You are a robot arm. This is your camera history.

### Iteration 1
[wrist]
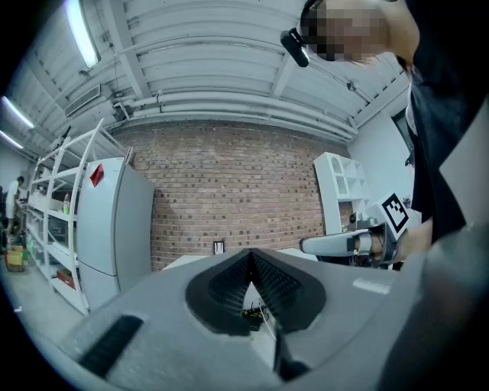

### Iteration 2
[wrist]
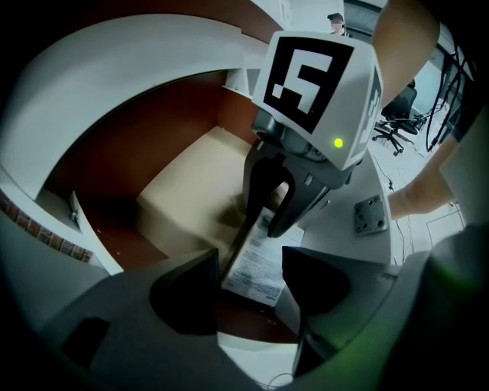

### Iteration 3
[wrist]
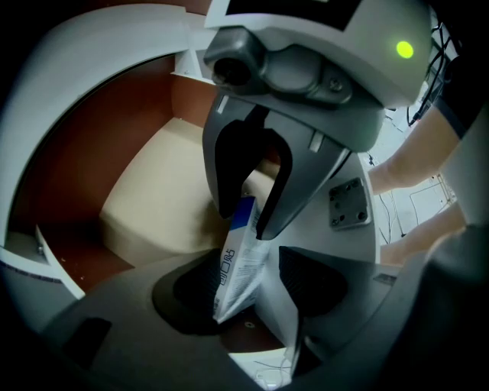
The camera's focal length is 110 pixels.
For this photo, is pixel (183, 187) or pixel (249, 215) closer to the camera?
Pixel (249, 215)
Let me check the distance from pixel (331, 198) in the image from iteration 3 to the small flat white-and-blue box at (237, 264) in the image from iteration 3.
0.12 metres
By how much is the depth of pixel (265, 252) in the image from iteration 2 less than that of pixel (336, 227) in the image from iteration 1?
0.99 metres
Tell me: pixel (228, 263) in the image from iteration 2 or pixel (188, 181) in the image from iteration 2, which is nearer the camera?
Pixel (228, 263) in the image from iteration 2
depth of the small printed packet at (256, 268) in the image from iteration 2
0.15 metres
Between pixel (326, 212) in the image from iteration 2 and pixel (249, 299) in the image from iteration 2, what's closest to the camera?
Pixel (249, 299) in the image from iteration 2
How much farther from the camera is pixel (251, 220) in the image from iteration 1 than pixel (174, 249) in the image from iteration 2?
1.12 metres
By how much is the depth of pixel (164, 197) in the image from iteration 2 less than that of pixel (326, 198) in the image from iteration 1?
1.17 metres
